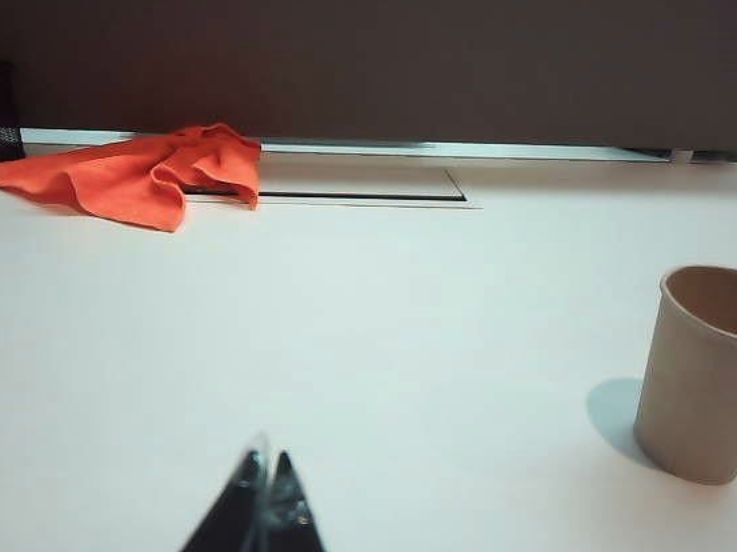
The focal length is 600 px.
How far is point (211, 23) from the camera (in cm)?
63.8
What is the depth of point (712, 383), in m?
0.282
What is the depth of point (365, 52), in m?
0.663
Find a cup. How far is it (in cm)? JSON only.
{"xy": [688, 418], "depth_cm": 29.8}
